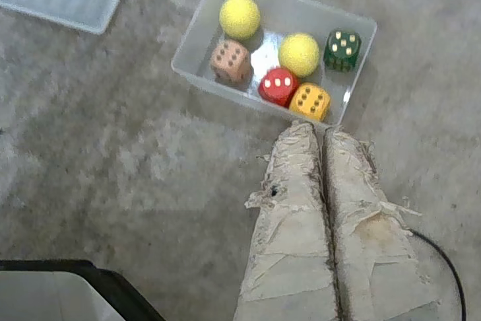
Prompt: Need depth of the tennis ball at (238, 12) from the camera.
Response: 64 centimetres

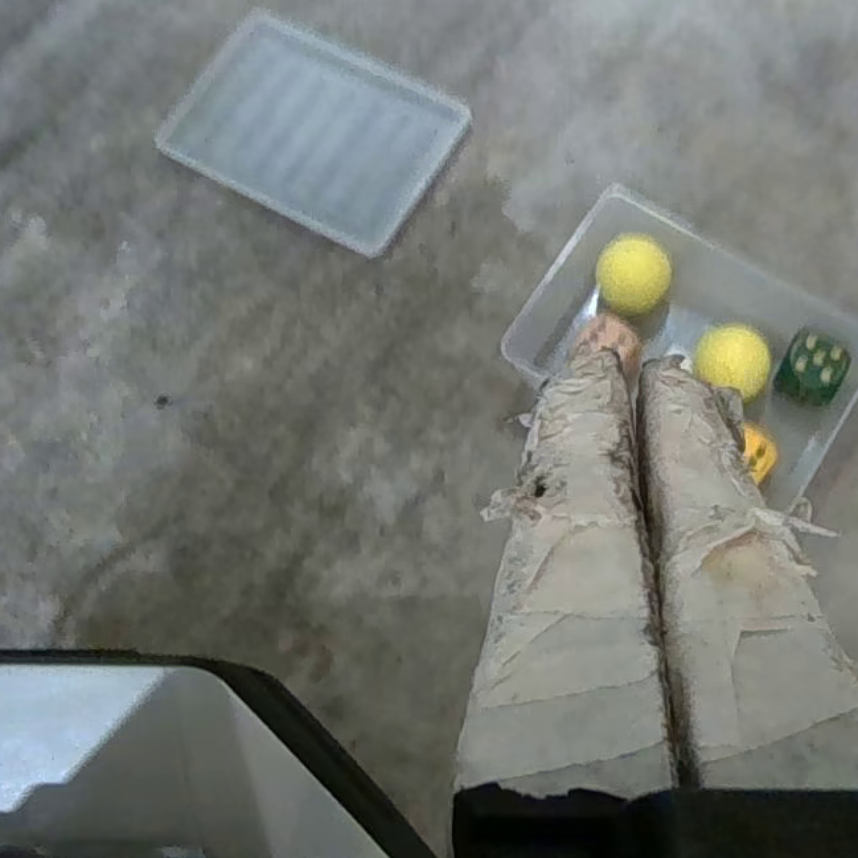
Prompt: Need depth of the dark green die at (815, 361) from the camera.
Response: 68 centimetres

